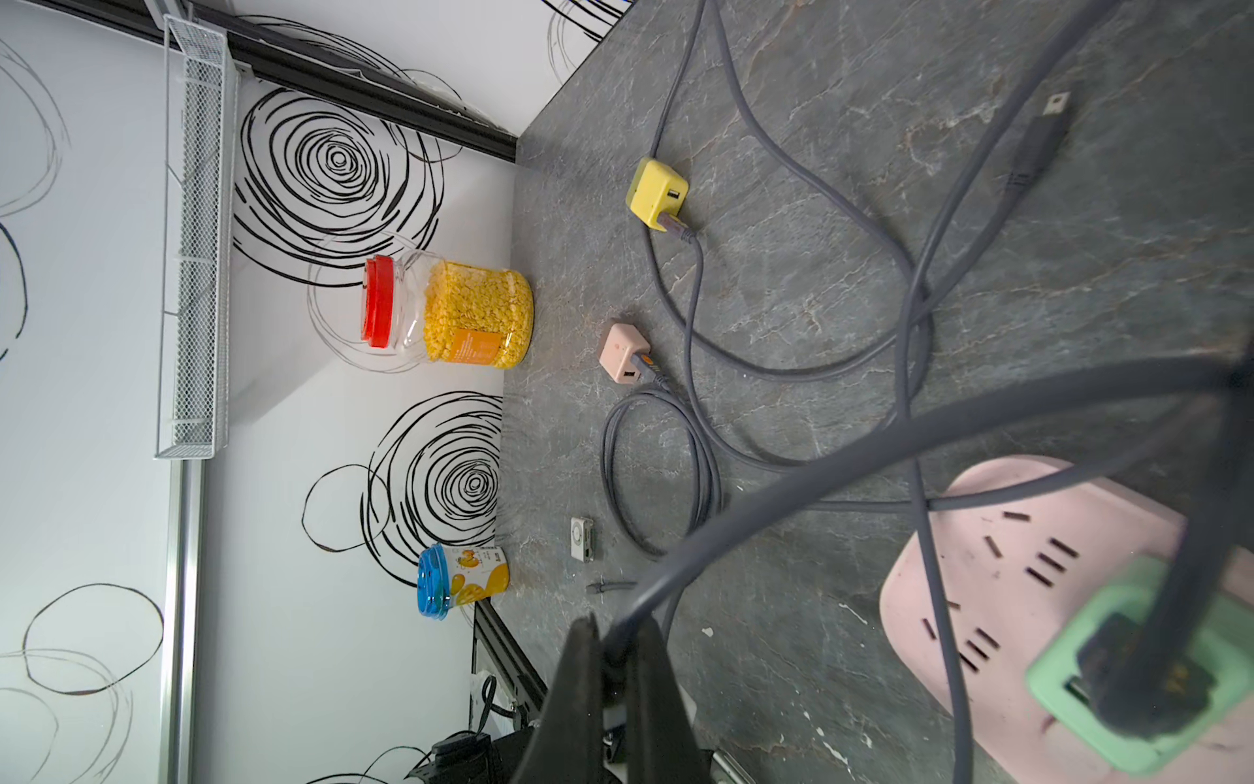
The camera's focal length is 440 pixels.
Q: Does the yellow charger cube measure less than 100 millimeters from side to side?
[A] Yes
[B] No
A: A
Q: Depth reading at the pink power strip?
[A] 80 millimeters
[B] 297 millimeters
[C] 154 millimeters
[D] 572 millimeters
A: C
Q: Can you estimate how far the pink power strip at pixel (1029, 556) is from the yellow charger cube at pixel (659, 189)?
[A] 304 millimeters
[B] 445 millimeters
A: A
